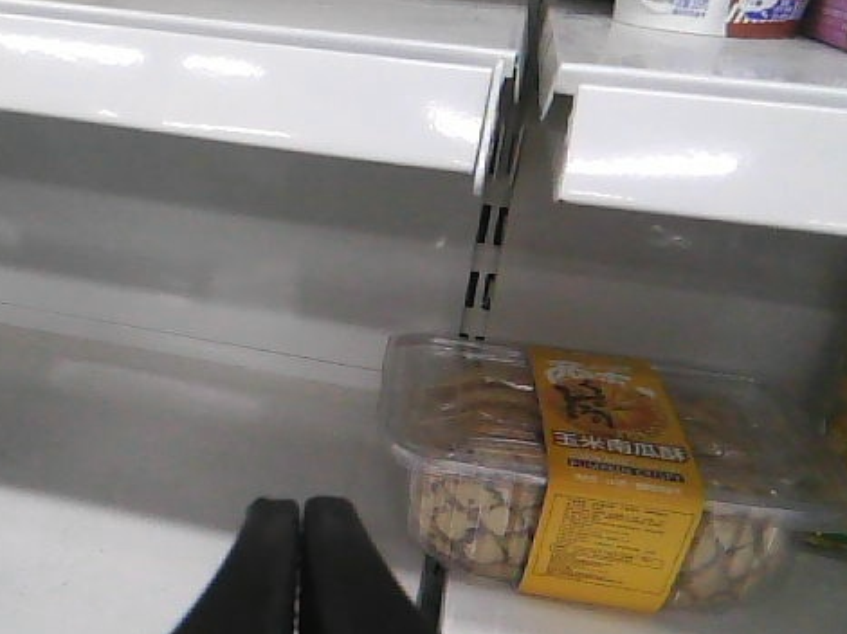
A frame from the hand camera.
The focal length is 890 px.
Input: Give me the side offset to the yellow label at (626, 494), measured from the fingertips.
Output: 6.3in to the right
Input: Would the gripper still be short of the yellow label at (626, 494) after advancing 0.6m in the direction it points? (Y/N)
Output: N
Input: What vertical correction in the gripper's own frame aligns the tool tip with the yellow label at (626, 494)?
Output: 6.0in down
